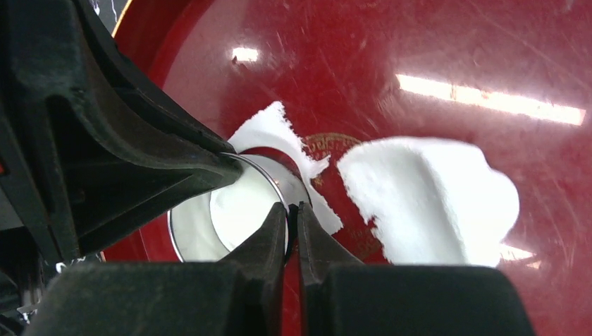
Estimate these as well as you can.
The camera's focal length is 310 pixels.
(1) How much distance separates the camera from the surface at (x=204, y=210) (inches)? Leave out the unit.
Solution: 7.1
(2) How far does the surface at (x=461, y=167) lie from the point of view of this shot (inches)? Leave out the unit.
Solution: 5.1
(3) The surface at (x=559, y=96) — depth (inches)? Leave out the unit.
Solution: 4.8
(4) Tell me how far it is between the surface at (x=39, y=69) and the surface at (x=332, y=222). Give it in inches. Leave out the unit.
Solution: 5.3
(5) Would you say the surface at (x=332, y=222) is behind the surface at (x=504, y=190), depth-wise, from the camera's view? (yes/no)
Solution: Yes.
